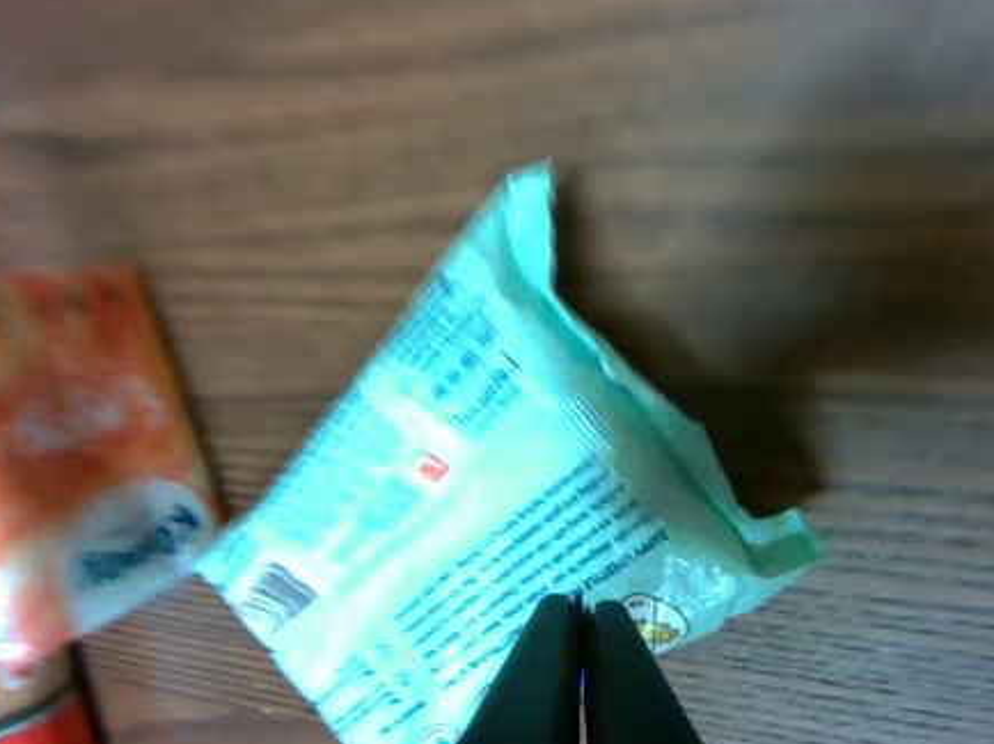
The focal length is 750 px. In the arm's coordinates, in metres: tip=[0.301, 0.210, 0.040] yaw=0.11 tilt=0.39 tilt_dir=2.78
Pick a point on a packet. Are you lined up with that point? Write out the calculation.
Packet: at (500, 479)
Going straight down, the gripper lands at: (635, 557)
Gap right in the image ~ -0.024 m
Gap up in the image ~ 0.009 m
Image right, in the arm's axes = (cos(yaw), sin(yaw)) = (cos(0.11), sin(0.11)) = (0.994, 0.110)
Image up, in the arm's axes = (-sin(yaw), cos(yaw)) = (-0.110, 0.994)
Move = gap right * image right + gap up * image up = -0.024 * (0.994, 0.110) + 0.009 * (-0.110, 0.994) = (-0.025, 0.006) m
New position = tip + move = (0.301, 0.210) + (-0.025, 0.006) = (0.276, 0.216) m
Length of the move = sqrt((-0.025)**2 + 0.006**2) = 0.026 m
Lined up (within 0.02 m)? 0.026 >= 0.02, so no
